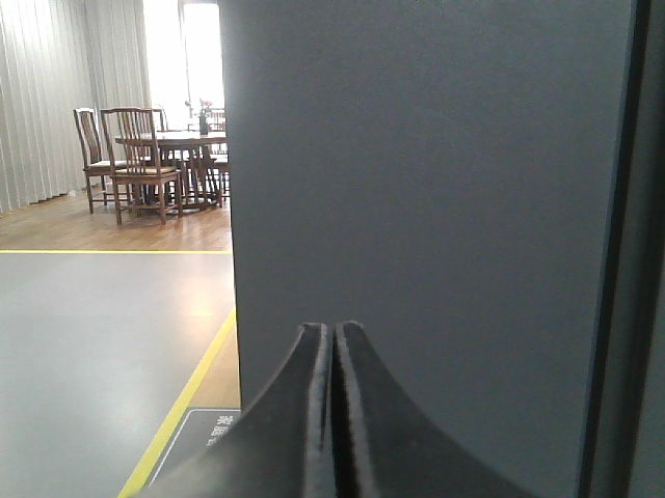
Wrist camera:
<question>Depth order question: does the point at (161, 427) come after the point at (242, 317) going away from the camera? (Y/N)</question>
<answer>Y</answer>
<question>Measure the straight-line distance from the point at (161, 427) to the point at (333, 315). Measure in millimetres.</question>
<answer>Best guess: 1446 mm.</answer>
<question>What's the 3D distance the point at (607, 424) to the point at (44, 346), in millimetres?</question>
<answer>It's about 2442 mm.</answer>
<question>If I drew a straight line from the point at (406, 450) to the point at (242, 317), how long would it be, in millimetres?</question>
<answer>~485 mm</answer>
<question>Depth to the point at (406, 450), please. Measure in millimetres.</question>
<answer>It's about 68 mm away.</answer>
